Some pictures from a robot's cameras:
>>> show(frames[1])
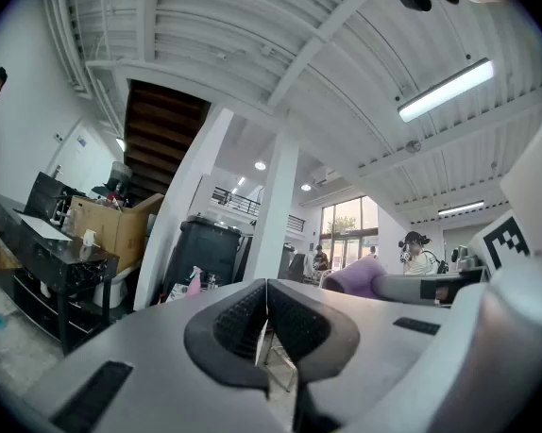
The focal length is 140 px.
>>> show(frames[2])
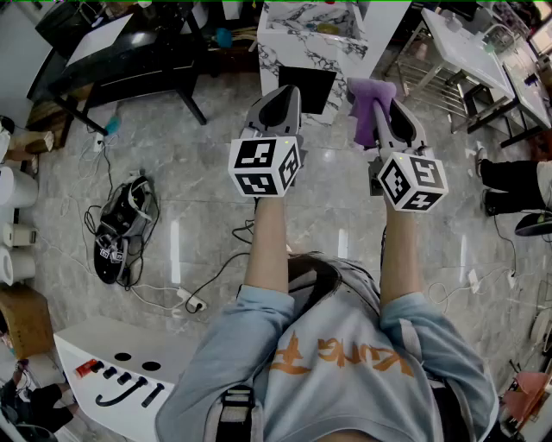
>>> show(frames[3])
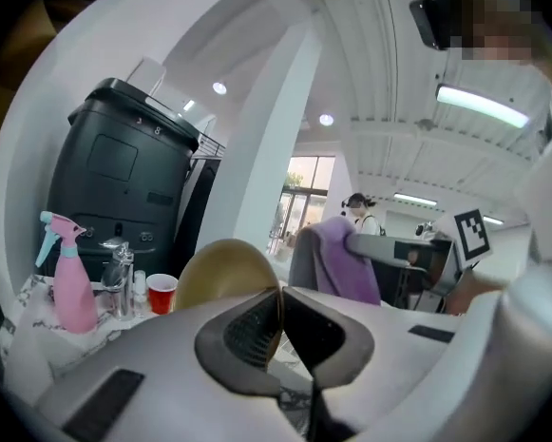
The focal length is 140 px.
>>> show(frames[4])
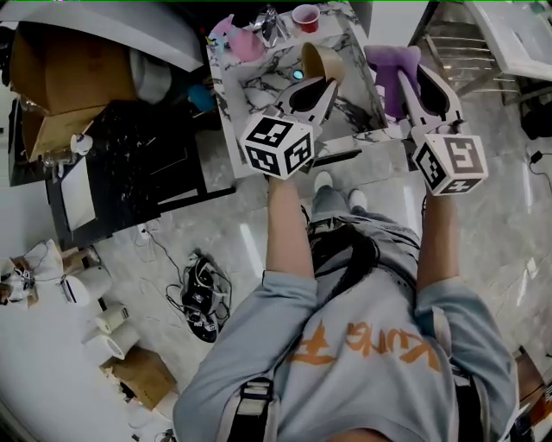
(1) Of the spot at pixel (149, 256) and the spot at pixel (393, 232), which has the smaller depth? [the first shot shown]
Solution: That would be the spot at pixel (149, 256).
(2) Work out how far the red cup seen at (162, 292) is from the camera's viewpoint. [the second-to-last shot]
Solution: I'd say 24.0 centimetres.
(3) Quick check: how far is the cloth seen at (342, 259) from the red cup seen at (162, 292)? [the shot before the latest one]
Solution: Roughly 34.4 centimetres in a straight line.
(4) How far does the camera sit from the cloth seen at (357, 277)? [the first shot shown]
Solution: The depth is 15.3 centimetres.
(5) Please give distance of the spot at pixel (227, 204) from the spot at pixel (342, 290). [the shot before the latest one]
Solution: Looks like 46.6 centimetres.
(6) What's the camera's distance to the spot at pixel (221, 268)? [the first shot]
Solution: It's 120.0 centimetres away.
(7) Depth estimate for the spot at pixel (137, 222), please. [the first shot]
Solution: About 84.7 centimetres.
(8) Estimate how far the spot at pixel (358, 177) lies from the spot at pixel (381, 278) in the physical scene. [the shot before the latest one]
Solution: Close to 408.6 centimetres.
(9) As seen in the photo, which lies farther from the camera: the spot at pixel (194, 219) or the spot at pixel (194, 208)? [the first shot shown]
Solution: The spot at pixel (194, 208), it's more distant.
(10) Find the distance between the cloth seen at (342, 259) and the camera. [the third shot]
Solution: Somewhere near 16.4 centimetres.
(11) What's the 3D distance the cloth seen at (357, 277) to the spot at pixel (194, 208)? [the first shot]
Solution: They're about 224.6 centimetres apart.
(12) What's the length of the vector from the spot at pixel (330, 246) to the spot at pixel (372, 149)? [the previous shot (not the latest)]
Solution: Roughly 313.3 centimetres in a straight line.
